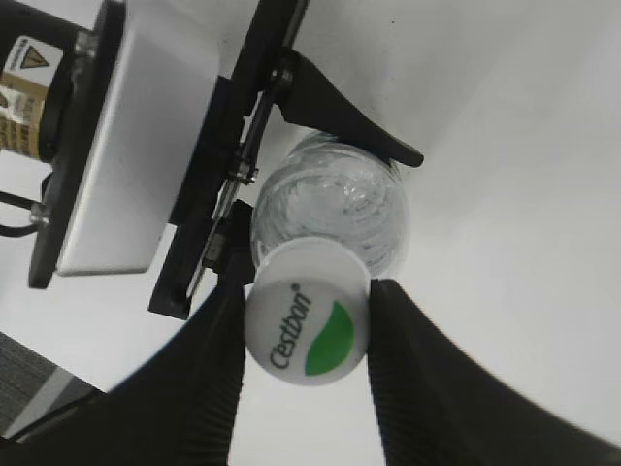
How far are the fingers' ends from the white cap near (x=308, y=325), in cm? about 0.6 centimeters
